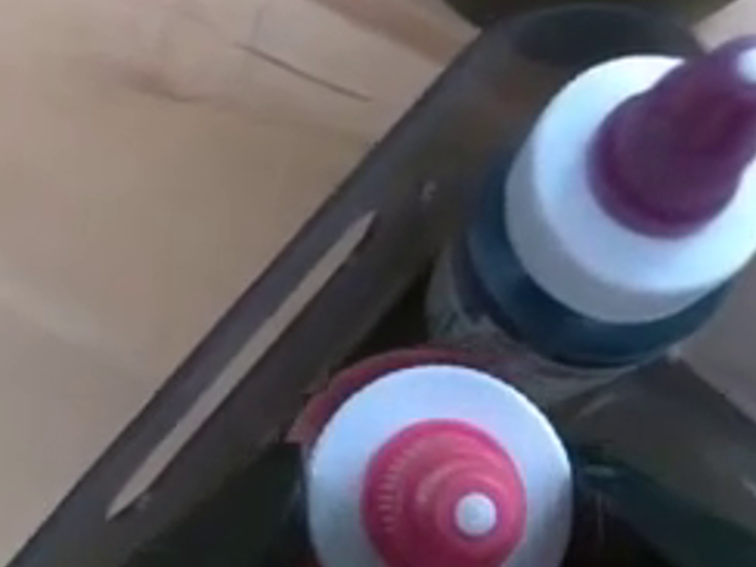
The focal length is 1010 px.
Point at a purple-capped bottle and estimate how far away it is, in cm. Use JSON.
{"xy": [621, 227], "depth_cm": 10.2}
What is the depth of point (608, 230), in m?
0.10
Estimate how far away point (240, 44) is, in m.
0.21
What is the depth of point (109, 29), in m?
0.21
